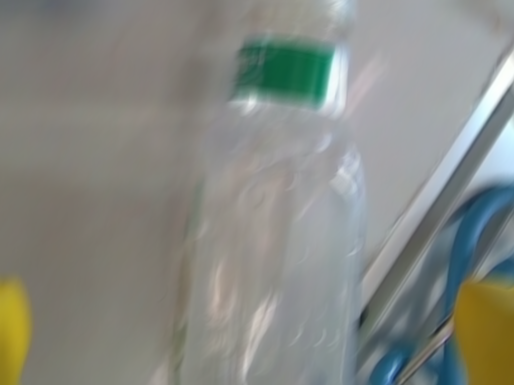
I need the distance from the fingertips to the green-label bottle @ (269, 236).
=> approximately 0.06m
